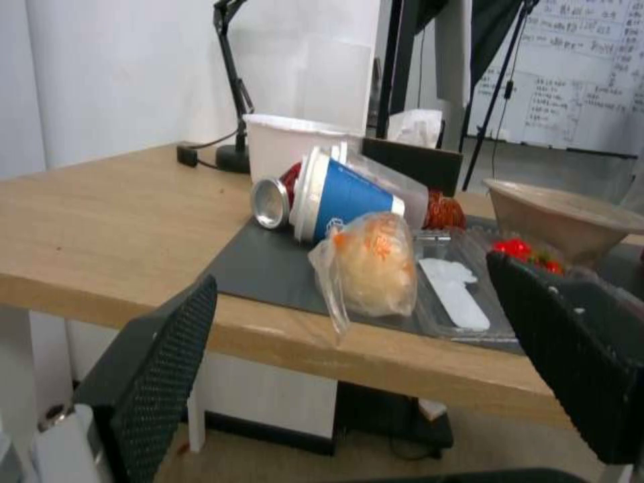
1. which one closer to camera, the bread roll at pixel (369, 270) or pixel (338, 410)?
The bread roll at pixel (369, 270)
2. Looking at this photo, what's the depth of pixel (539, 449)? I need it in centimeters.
Roughly 120.8 centimeters
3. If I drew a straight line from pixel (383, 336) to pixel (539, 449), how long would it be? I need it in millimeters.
Roughly 1322 millimeters
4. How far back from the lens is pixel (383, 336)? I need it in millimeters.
Roughly 251 millimeters
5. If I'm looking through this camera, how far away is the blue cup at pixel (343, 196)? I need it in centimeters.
Roughly 34.5 centimeters
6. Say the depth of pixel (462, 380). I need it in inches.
Roughly 8.9 inches
